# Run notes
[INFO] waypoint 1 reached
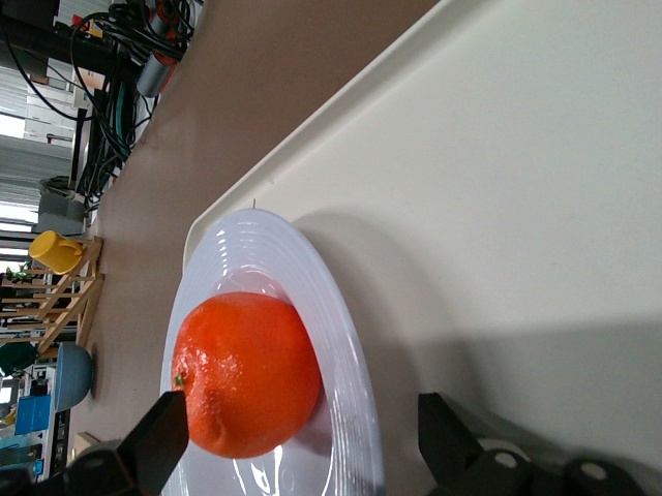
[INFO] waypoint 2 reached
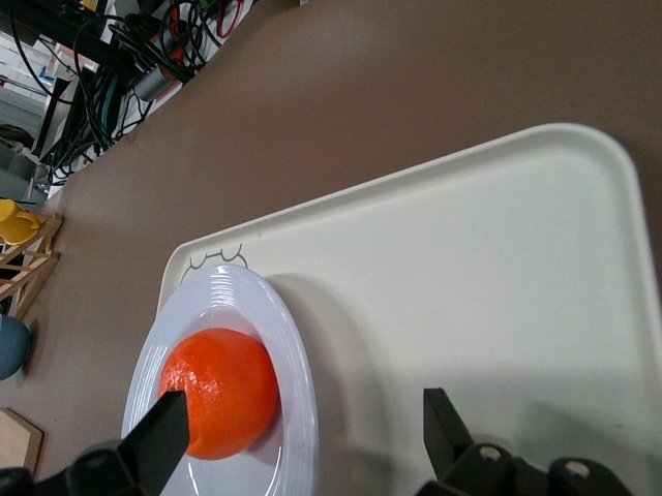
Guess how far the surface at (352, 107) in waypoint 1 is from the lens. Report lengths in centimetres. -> about 19.2 centimetres
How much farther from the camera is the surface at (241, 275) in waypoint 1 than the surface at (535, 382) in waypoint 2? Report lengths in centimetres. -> 5.8 centimetres
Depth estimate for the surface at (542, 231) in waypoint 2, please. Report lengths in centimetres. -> about 16.9 centimetres
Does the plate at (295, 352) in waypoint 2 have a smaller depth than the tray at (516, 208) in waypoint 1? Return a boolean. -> false
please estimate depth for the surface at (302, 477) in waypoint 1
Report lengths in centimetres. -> about 20.1 centimetres
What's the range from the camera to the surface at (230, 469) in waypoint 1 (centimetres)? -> about 25.5 centimetres
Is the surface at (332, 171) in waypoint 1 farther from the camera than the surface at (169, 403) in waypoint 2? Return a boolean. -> true
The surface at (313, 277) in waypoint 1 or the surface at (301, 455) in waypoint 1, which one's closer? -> the surface at (313, 277) in waypoint 1
